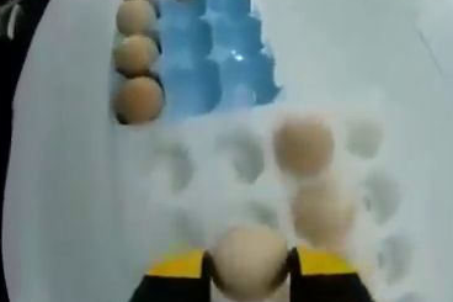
<question>Is the tan egg at (303, 139)'s width under 3cm? Yes or no?</question>
<answer>No.</answer>
